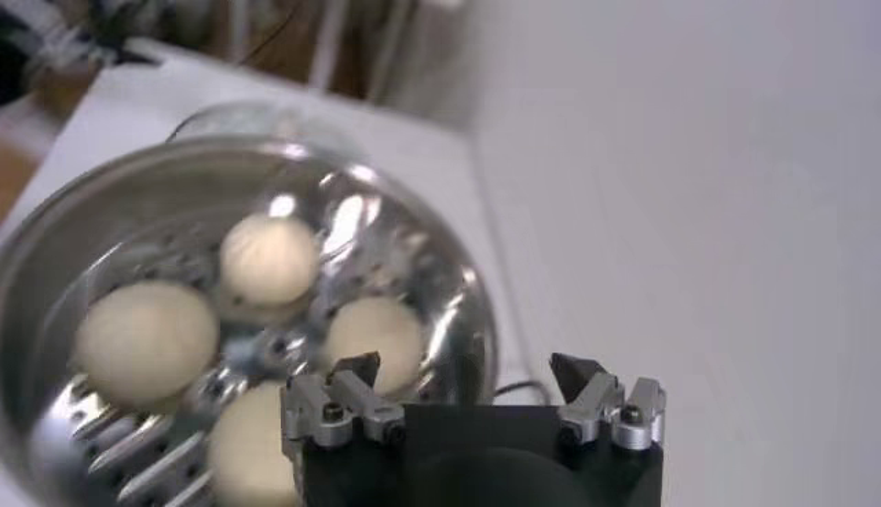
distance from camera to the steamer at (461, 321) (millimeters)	351
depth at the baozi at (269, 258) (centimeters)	33.7
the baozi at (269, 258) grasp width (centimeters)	7.2
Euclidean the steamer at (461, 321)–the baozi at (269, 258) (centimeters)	15.4
